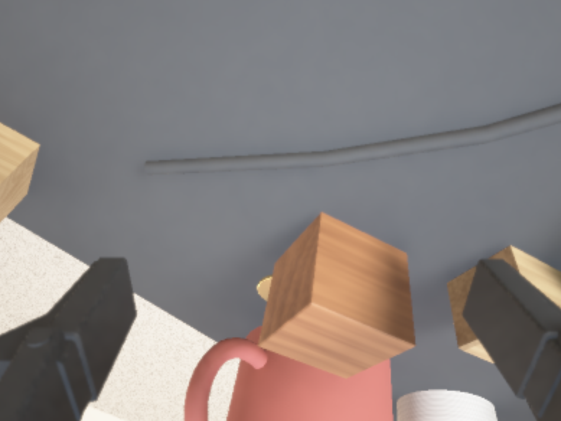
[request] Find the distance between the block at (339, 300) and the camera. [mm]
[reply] 117
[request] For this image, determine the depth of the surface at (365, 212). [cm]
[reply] 13.6
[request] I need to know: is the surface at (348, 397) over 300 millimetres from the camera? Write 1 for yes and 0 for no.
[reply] 0
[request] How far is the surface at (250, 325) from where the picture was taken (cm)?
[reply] 21.2
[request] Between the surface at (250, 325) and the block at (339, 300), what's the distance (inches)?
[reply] 4.2
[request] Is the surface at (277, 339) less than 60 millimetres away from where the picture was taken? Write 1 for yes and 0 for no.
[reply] 0
